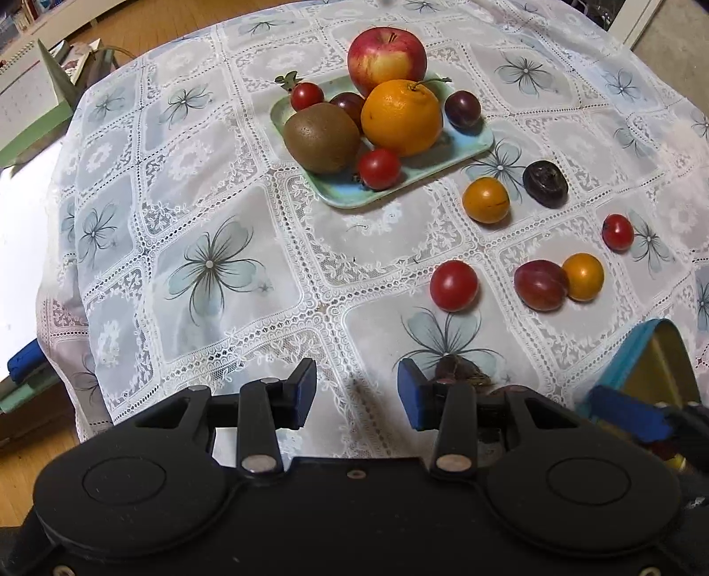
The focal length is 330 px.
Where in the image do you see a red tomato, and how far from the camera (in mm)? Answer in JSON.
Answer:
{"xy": [454, 285], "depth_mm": 209}

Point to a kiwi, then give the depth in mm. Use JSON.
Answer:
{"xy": [321, 138], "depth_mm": 223}

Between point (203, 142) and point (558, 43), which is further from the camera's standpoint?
point (558, 43)

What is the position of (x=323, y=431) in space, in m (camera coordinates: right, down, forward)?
(-0.021, 0.086, 0.187)

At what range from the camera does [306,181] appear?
0.253 meters

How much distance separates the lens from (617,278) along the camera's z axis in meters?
0.234

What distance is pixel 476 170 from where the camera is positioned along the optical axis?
0.269 m

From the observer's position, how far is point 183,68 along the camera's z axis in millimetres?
330

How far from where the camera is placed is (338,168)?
24.2cm

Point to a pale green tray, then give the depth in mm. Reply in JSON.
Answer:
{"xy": [346, 195], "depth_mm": 254}

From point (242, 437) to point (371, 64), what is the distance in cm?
28.1

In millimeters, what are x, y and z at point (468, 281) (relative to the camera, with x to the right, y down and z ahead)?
(73, -6, 210)

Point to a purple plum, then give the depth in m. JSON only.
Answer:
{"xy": [541, 285], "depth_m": 0.208}

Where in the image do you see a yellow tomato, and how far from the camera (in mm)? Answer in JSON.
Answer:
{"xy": [583, 277], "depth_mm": 206}

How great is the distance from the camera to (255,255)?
0.228 metres

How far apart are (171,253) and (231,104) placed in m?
0.163

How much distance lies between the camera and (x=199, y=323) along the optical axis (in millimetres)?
209

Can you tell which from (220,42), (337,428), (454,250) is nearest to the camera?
(337,428)

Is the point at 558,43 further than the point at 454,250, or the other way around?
the point at 558,43

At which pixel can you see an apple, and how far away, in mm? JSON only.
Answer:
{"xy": [387, 56], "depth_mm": 227}

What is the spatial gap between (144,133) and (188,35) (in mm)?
274

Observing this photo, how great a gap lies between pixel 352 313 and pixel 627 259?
0.887 feet

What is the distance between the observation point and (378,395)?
196 millimetres
